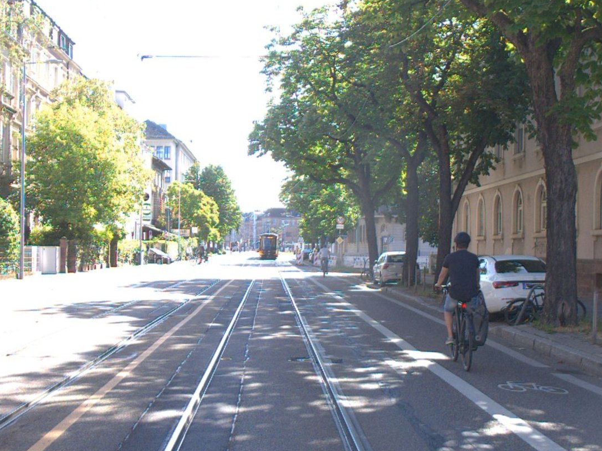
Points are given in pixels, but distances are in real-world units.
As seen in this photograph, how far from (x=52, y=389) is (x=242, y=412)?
253 centimetres

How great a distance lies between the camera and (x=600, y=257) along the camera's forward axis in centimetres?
2716

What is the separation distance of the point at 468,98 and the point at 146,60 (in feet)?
33.4

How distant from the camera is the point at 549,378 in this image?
464 inches

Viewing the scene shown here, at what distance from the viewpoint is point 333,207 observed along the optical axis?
70.6m

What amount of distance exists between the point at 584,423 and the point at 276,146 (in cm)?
3902

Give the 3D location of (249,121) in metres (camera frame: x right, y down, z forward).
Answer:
(-2.67, -5.17, 47.11)

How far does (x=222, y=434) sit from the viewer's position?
7.56 m

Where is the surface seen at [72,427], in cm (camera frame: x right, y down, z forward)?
(-197, 166, 764)

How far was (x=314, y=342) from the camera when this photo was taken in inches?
605

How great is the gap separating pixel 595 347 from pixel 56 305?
14444mm

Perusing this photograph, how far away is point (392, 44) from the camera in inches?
856

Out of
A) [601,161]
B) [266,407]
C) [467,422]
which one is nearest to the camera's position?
[467,422]

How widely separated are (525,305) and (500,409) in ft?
34.5

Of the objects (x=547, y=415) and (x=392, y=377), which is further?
(x=392, y=377)

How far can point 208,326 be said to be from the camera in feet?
58.5

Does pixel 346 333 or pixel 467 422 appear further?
pixel 346 333

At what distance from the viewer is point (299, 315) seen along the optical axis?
21.6m

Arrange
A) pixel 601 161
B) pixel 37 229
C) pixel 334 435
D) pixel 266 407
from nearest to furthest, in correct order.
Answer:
1. pixel 334 435
2. pixel 266 407
3. pixel 601 161
4. pixel 37 229

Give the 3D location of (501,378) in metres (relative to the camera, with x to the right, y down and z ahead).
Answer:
(2.53, 1.85, 11.50)

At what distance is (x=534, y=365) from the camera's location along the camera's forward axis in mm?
13298

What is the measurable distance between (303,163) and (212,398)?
133ft

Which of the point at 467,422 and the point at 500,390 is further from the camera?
the point at 500,390
